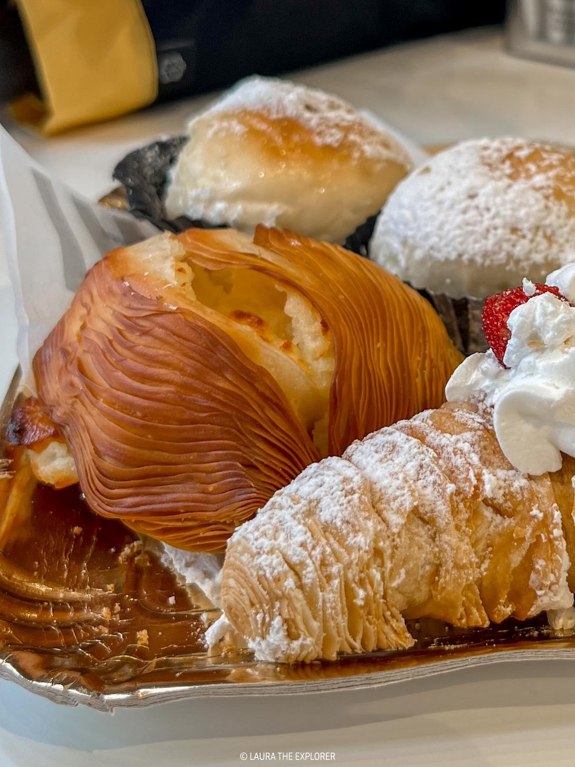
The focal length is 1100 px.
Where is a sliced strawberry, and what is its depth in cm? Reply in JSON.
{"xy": [503, 312], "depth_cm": 25.3}
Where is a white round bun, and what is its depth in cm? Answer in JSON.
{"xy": [284, 161], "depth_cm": 33.1}
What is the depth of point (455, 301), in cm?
30.9
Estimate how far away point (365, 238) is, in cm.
33.7
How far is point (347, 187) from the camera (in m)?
0.335
